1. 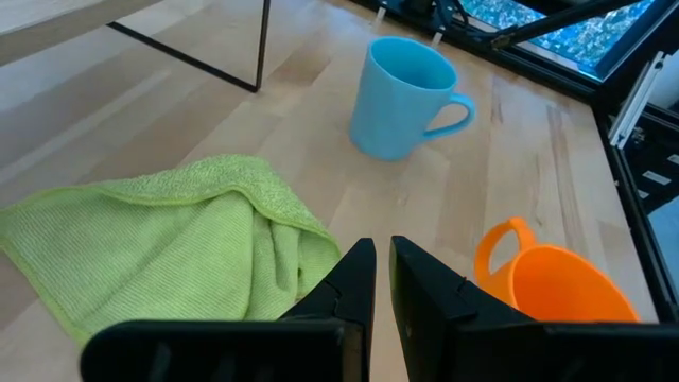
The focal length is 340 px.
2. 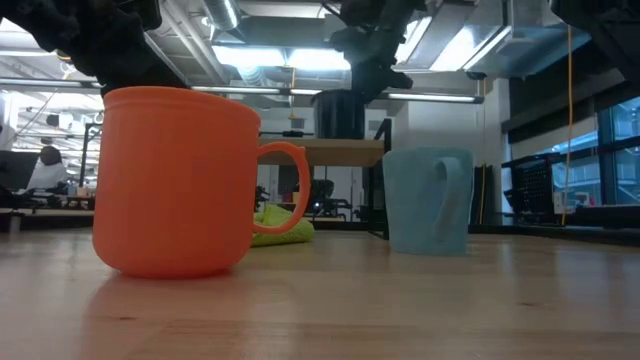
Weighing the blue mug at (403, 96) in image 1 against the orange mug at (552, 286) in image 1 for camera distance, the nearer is the orange mug.
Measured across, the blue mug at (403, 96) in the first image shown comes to 0.12 m.
